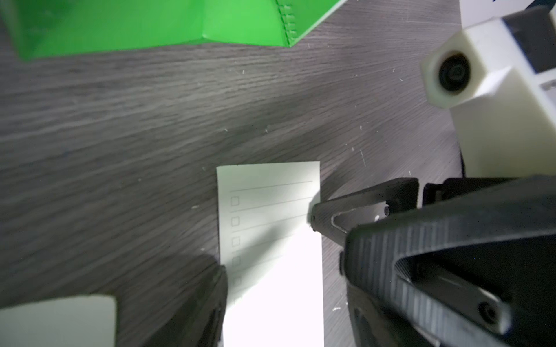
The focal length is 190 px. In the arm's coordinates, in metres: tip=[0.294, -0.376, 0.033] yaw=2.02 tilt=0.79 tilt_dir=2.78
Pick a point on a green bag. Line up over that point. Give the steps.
Green bag: pixel (279, 25)
Where the gripper would land: (265, 264)
Offset right in the image ≈ 0.001 m
Offset up in the image ≈ 0.122 m
Image right, in the arm's axes = (cos(yaw), sin(yaw)) = (cos(2.02), sin(2.02)) = (-0.434, 0.901)
Image up, in the arm's axes = (-sin(yaw), cos(yaw)) = (-0.901, -0.434)
Move = offset right · image right + offset up · image up = 0.001 · (-0.434, 0.901) + 0.122 · (-0.901, -0.434) = (-0.110, -0.052) m
Goal = tip + move = (0.294, -0.376) + (-0.110, -0.052) = (0.184, -0.428) m
Distance to move = √((-0.110)² + (-0.052)²) = 0.122 m
Lined up already (within 0.02 m)? 0.122 ≥ 0.02, so no
